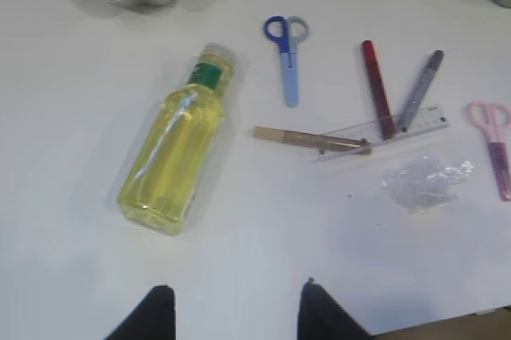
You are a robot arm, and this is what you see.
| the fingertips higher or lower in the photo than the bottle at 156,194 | lower |
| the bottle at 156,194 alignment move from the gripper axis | left: 0.068m / down: 0.060m |
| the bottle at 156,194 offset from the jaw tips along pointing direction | 0.258m |
